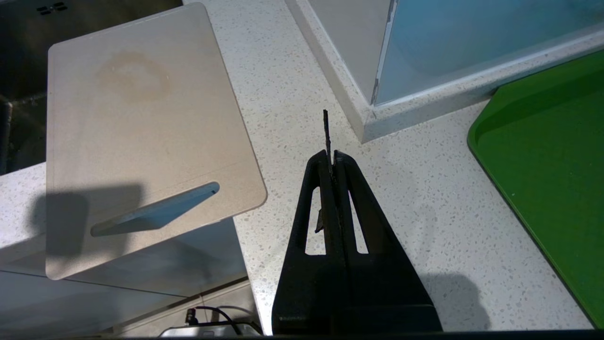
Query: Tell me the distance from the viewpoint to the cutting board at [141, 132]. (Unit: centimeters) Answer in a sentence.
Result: The distance from the camera to the cutting board at [141, 132] comes out to 40 cm.
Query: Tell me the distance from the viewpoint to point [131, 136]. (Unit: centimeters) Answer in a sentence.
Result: The distance from the camera to point [131, 136] comes out to 39 cm.
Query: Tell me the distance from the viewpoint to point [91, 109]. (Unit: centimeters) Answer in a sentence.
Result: The distance from the camera to point [91, 109] comes out to 41 cm.
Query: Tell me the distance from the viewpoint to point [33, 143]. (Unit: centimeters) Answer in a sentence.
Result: The distance from the camera to point [33, 143] comes out to 71 cm.
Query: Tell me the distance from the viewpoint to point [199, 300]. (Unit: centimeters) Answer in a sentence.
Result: The distance from the camera to point [199, 300] comes out to 111 cm.
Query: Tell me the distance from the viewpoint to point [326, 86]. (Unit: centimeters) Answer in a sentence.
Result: The distance from the camera to point [326, 86] comes out to 42 cm.
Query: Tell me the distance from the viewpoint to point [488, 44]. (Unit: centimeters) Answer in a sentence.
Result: The distance from the camera to point [488, 44] is 32 cm.
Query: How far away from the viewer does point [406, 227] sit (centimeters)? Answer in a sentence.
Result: From the lens, point [406, 227] is about 33 cm away.
